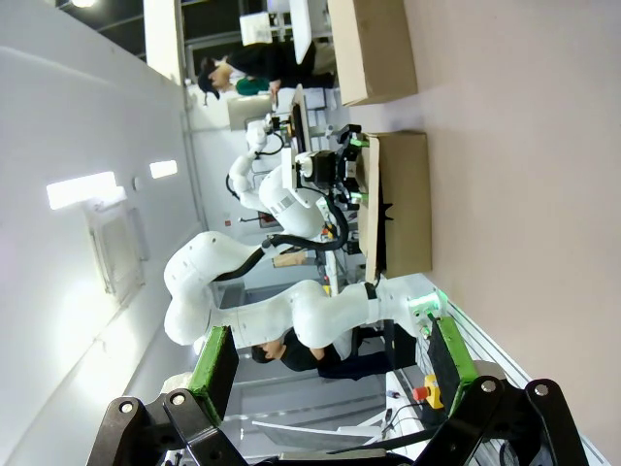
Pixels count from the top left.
Prompt: Depth-wise, how much farther is the surface at (63, 211) than the box located at (397, 199)?
1. 1.45 m
2. 0.68 m
Response: 1

Prompt: Need to know the nearer one: the surface at (550, 303) or the surface at (208, 400).
1. the surface at (208, 400)
2. the surface at (550, 303)
Response: 1

Prompt: camera to the surface at (63, 118) distance pls
1. 0.94 m
2. 2.01 m
Response: 2

